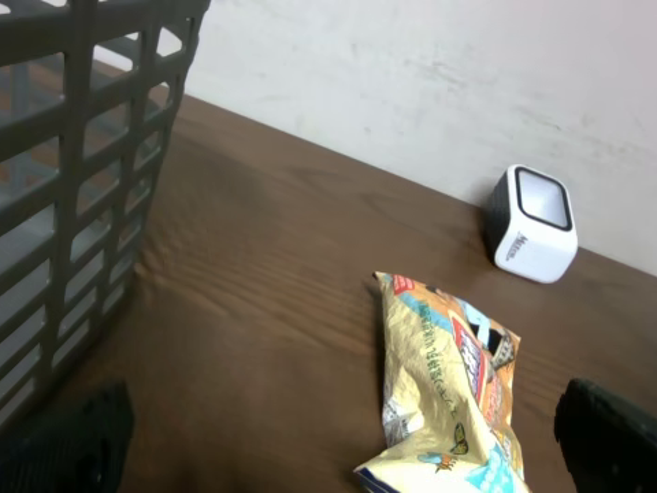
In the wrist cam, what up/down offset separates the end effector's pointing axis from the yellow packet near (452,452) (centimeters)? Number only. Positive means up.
-11.4

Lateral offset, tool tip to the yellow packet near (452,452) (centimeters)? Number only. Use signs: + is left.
-5.5

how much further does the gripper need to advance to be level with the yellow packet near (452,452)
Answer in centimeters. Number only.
8.1

